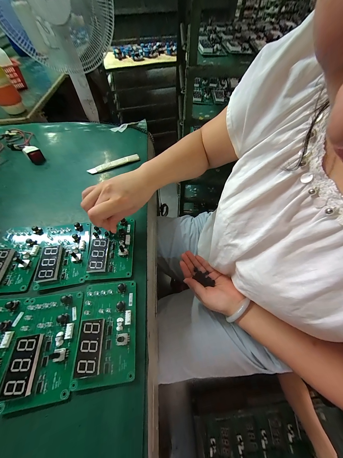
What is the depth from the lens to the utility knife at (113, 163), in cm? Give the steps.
Opposite edges: (87, 172), (139, 156)
Real size across the line of sight: about 14.3 cm
Size in pixels = sqrt((139 - 87)^2 + (172 - 156)^2) = 54 px
Focal length: about 160 px
Depth = focal length * real size / size in pixels = 160 * 14.3 / 54 = 42.4 cm
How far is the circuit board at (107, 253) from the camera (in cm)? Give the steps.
Opposite edges: (126, 220), (126, 278)
Real size across the line of sight: about 10.4 cm
Size in pixels = 278 - 220 = 58 px
Depth = focal length * real size / size in pixels = 160 * 10.4 / 58 = 28.7 cm
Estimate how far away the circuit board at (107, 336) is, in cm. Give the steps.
Opposite edges: (104, 283), (102, 387)
Real size across the line of sight: about 14.4 cm
Size in pixels = sqrt((104 - 102)^2 + (387 - 283)^2) = 104 px
Depth = focal length * real size / size in pixels = 160 * 14.4 / 104 = 22.2 cm
